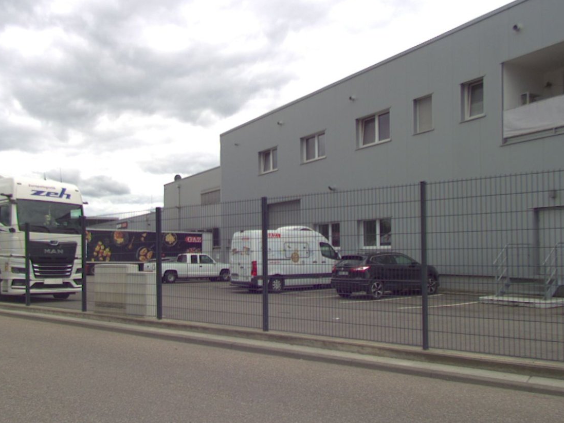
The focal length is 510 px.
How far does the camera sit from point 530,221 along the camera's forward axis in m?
17.9

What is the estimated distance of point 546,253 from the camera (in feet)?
57.7

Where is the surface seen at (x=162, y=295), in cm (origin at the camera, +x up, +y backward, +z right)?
(-154, -940, -226)

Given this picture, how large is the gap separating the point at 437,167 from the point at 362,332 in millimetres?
13419

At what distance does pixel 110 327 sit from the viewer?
9620 mm

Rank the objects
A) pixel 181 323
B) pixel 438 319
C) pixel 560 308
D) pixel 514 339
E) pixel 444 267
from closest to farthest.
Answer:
pixel 514 339 → pixel 181 323 → pixel 438 319 → pixel 560 308 → pixel 444 267

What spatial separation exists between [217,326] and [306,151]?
19.8 m

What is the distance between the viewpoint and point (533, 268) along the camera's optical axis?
1773 cm

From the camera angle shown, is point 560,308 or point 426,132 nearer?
point 560,308

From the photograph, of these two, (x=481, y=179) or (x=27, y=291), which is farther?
(x=481, y=179)

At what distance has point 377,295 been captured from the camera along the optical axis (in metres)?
17.8

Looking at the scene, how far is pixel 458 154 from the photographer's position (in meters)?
20.2

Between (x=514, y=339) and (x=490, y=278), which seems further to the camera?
(x=490, y=278)

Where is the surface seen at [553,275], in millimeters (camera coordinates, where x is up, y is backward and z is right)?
(-1801, -15587, 7625)

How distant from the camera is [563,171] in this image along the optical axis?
17.1 metres

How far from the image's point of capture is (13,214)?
13.9 metres

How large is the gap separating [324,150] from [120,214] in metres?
18.1

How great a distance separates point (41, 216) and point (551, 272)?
16.7 m

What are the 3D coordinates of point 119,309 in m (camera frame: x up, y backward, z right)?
(-1.94, -10.08, -3.34)

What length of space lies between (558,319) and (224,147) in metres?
26.4

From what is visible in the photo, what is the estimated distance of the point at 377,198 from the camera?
23436 millimetres

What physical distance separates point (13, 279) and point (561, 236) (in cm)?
1674

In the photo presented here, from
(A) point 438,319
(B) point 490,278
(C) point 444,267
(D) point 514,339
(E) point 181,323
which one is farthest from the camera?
(C) point 444,267
